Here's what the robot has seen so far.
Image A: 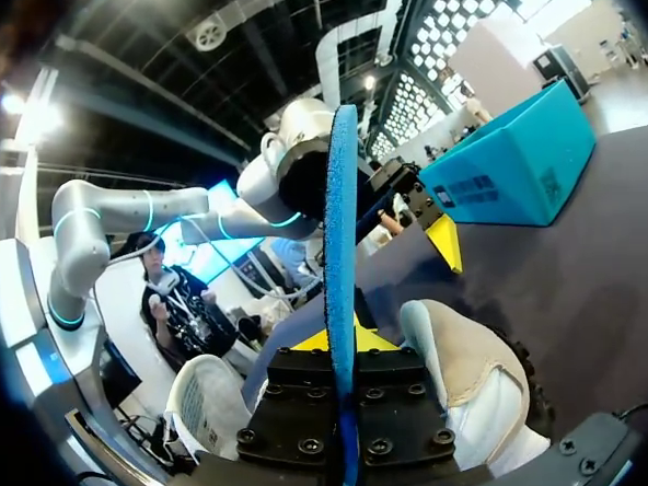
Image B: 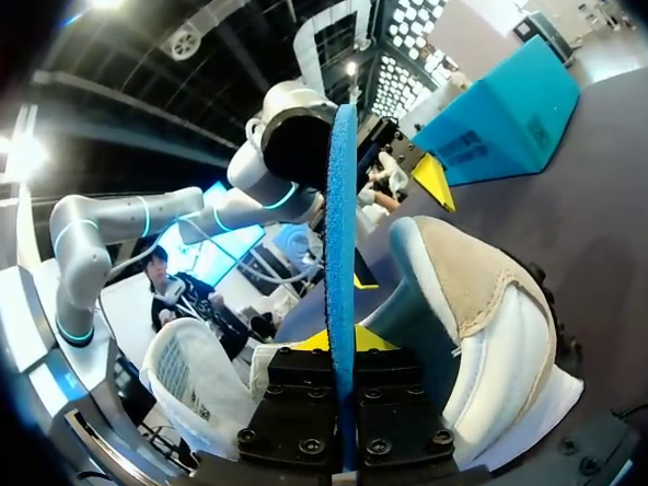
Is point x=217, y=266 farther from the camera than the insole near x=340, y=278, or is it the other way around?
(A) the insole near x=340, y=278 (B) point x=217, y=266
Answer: B
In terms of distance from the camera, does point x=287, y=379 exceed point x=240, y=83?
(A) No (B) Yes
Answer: A
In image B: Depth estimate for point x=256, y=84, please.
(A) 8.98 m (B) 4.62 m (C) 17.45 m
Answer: B
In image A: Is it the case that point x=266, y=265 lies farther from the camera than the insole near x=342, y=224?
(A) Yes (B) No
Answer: A
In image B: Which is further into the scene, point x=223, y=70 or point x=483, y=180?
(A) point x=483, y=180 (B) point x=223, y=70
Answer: B
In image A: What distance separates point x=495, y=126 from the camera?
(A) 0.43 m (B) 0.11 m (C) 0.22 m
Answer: A
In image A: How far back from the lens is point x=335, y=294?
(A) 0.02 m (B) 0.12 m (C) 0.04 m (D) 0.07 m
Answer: D
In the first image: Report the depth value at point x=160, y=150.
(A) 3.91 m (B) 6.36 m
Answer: A
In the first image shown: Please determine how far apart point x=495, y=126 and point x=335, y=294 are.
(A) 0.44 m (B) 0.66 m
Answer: B
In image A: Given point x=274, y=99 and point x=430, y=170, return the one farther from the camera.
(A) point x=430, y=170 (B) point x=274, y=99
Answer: B
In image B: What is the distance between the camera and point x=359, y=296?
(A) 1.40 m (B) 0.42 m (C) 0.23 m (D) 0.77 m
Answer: B
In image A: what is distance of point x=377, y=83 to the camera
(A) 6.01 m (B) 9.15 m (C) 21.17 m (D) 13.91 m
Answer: A
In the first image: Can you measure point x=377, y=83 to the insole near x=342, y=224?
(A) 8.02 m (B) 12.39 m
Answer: A
